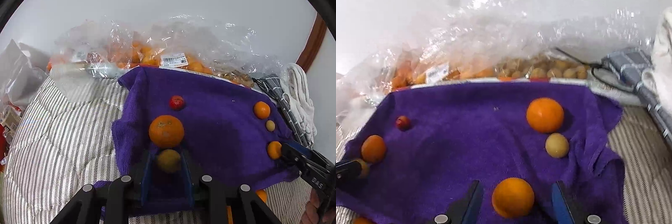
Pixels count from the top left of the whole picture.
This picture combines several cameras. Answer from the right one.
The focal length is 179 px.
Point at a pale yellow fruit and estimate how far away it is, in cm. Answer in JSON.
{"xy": [556, 145], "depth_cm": 16.9}
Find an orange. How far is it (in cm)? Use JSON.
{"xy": [513, 197], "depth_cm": 12.7}
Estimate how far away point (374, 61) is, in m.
0.293
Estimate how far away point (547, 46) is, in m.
0.252
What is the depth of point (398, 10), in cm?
27.4
